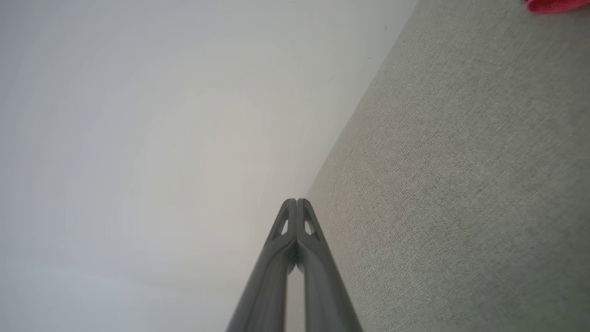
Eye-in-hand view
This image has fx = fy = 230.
1. please estimate depth for the spot at pixel x=485, y=297
A rough figure will do.
That's 121 mm.
2. please estimate depth for the spot at pixel x=315, y=123
A rough figure will do.
That's 583 mm.
3. please estimate depth for the spot at pixel x=374, y=92
A rough figure will do.
That's 320 mm.
